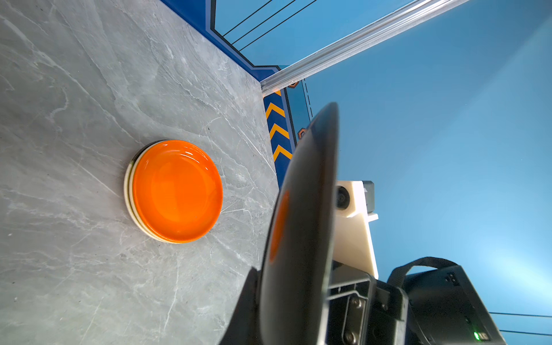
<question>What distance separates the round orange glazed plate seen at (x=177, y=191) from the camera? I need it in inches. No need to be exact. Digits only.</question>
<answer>13</answer>
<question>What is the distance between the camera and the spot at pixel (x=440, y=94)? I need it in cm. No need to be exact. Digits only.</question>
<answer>53</answer>
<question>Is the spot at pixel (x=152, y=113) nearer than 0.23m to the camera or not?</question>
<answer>No</answer>
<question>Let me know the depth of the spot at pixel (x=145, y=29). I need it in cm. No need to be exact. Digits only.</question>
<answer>34</answer>
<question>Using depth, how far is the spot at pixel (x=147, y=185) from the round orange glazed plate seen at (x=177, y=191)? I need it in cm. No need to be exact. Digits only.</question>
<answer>5</answer>
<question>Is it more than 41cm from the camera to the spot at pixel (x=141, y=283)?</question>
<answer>No</answer>
